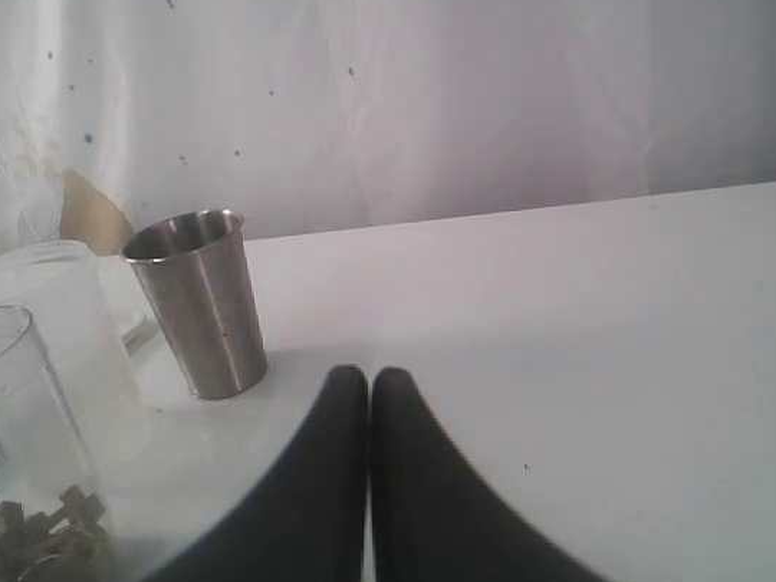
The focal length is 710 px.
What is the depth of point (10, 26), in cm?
82.6
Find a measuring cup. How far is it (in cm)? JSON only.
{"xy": [2, 499], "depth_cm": 31.8}
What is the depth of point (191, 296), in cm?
47.3
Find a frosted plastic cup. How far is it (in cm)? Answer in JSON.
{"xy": [49, 279], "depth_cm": 43.8}
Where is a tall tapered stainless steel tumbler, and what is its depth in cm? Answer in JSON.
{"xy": [186, 259], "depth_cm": 46.2}
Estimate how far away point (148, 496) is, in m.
0.442
